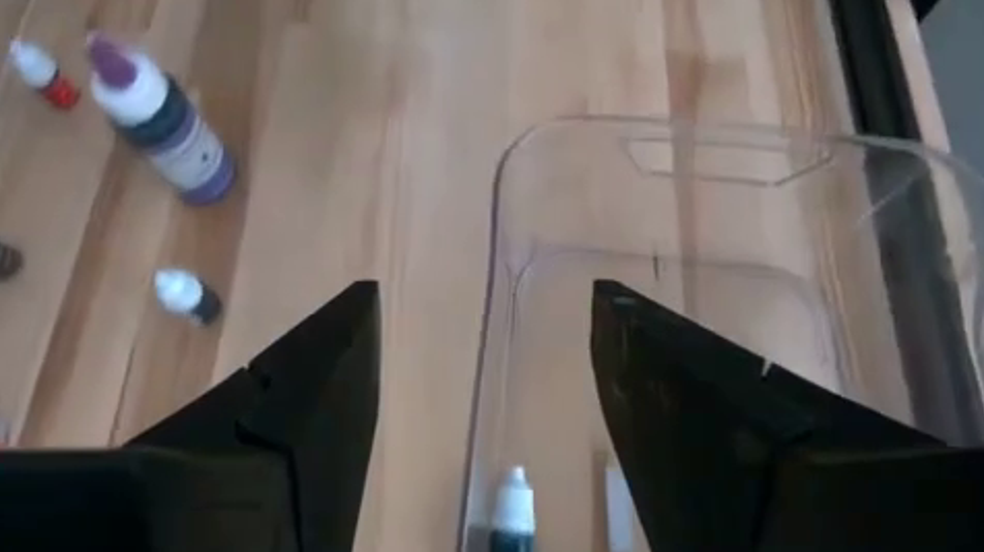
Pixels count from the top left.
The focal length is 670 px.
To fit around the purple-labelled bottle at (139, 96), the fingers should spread 0.032 meters.
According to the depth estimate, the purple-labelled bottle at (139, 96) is 0.280 meters from the camera.
